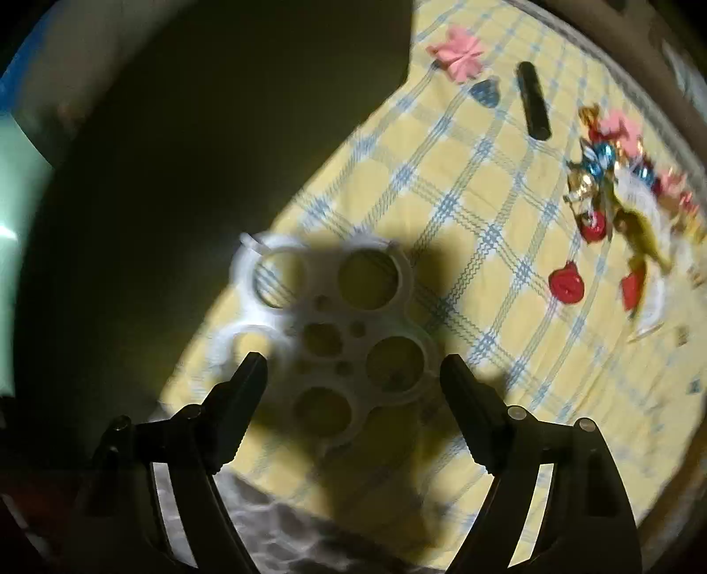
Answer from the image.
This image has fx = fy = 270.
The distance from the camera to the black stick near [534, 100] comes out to 13cm.
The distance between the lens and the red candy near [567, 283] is 12cm.
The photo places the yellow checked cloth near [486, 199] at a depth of 13cm.
